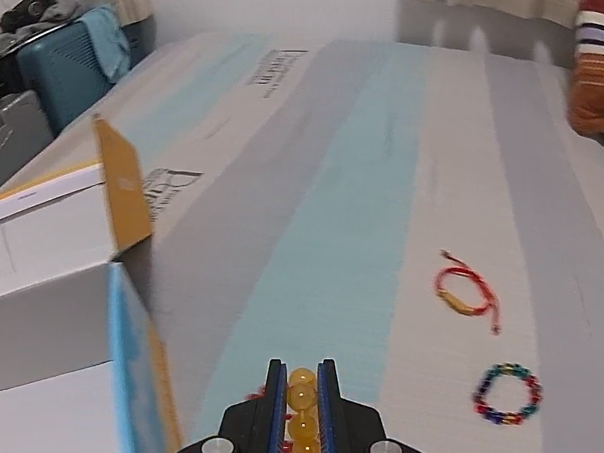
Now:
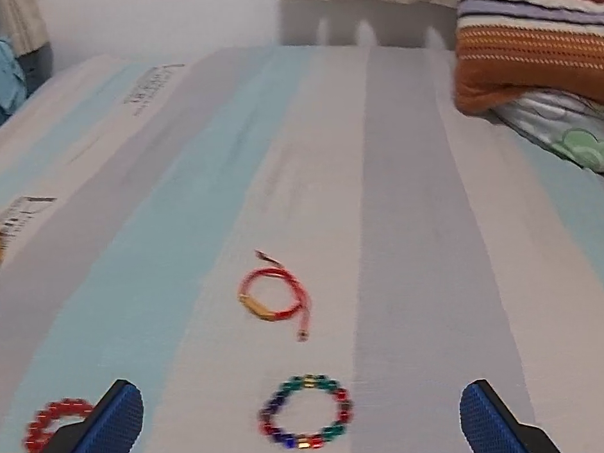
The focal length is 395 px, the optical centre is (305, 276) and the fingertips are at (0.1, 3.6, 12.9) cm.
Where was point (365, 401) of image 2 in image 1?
[548, 386]
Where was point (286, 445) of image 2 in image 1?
[496, 421]
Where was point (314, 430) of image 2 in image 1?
[516, 409]
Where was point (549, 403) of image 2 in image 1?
out of view
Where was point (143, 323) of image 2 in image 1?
[347, 309]
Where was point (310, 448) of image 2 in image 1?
[513, 424]
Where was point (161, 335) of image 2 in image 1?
[369, 322]
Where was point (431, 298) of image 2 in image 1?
[582, 305]
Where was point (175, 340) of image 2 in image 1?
[384, 327]
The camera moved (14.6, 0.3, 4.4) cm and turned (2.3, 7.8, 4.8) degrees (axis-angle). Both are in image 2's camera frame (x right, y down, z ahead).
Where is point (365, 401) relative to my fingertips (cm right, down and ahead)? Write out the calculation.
Same point in image 1: (548, 386)
Lens distortion: too large to triangulate
Depth by eye ~ 29.0 cm
Right of the camera ~ 4.6 cm
Down from the camera ~ 9.6 cm
From the fingertips = (right, down, depth) - fingertips = (4.6, 9.6, 29.0) - (0.1, 3.6, 12.9) = (4.5, 6.0, 16.1) cm
Would closing now pinch that exact spot? no
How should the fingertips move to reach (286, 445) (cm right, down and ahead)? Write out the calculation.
Same point in image 1: (496, 421)
Lens distortion: too large to triangulate
Depth by eye ~ 26.5 cm
Right of the camera ~ -1.4 cm
Down from the camera ~ 12.1 cm
From the fingertips = (right, down, depth) - fingertips = (-1.4, 12.1, 26.5) - (0.1, 3.6, 12.9) = (-1.5, 8.5, 13.6) cm
Would closing now pinch that exact spot? no
